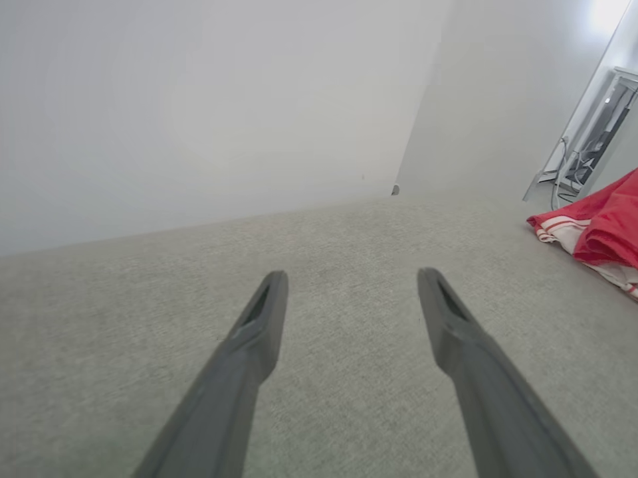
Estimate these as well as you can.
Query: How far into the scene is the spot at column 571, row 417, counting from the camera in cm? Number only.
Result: 16.8
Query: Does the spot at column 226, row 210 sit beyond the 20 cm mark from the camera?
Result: Yep
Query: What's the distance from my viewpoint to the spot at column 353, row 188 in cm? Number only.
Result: 59.3
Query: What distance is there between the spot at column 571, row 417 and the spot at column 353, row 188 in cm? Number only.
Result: 47.4
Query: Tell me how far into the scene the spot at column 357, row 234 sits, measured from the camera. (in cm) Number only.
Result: 29.1
